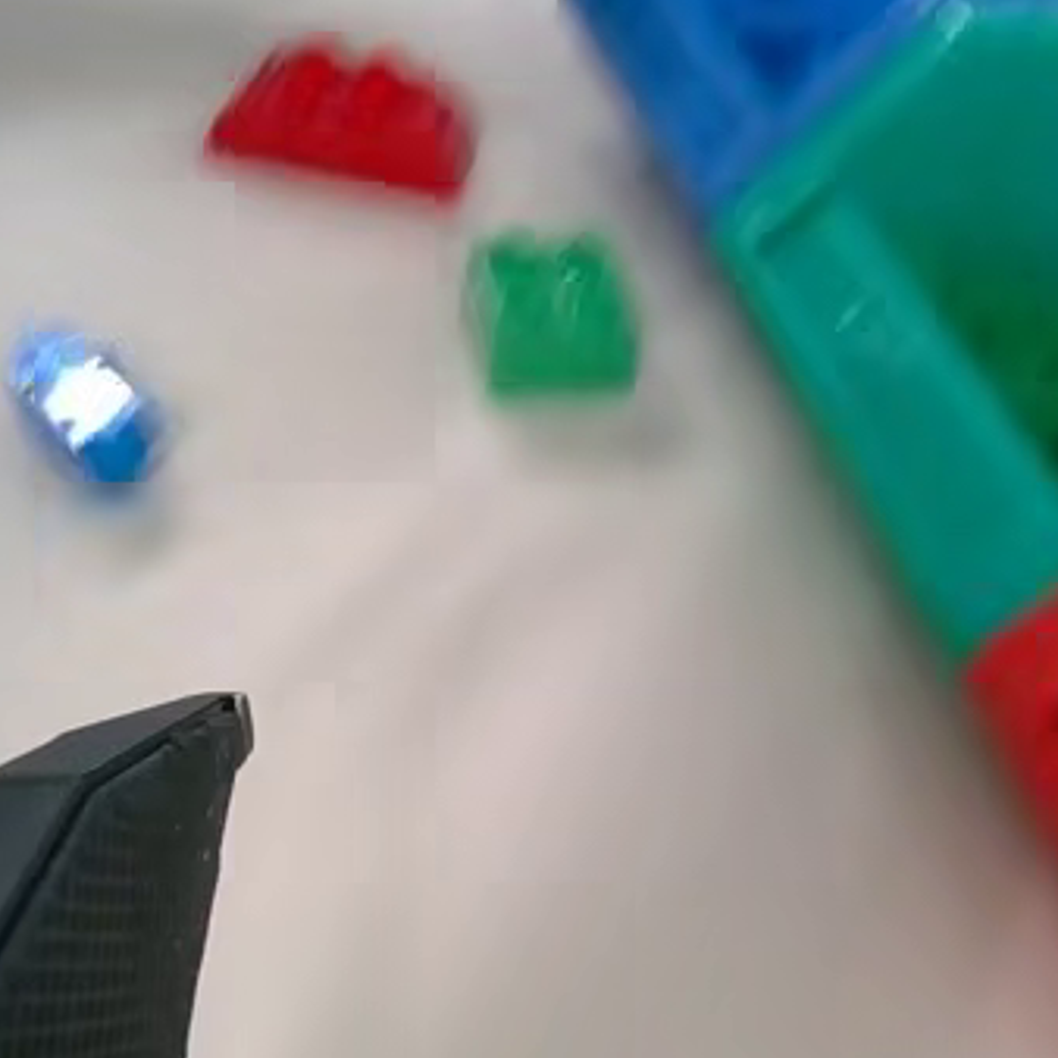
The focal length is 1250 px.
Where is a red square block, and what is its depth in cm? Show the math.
Position in the image: (333, 114)
Endpoints: (242, 91), (472, 136)
Size in the image = √((472 - 242)² + (136 - 91)²) = 234 px
Real size ≈ 5.6 cm
Depth = focal length · real size / size in the image = 1250 · 5.6 / 234 = 29.9 cm
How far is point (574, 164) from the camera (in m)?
0.331
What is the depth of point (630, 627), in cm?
22.4
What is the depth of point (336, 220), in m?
0.296
